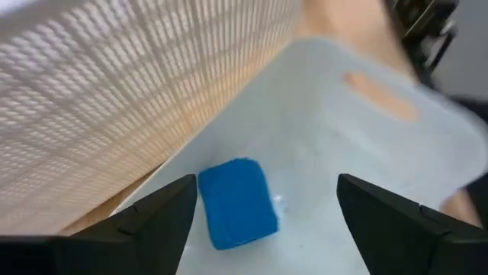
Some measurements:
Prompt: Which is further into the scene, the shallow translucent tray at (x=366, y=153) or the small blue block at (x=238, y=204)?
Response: That's the shallow translucent tray.

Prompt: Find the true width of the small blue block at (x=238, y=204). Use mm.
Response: Just about 45 mm.

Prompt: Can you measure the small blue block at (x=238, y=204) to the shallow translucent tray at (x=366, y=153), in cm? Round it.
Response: Around 14 cm.

